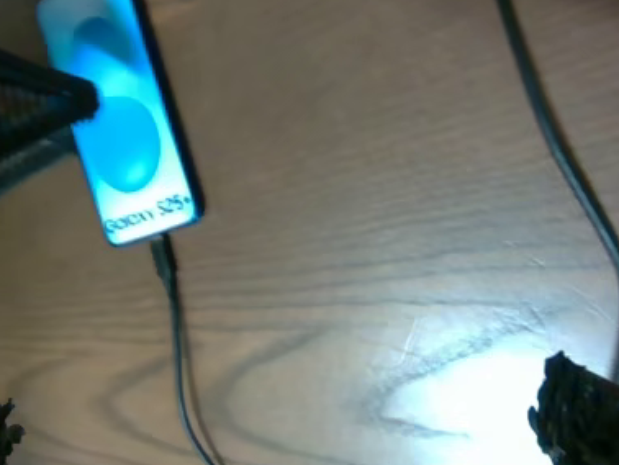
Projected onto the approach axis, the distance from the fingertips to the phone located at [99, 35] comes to 0.246 m.
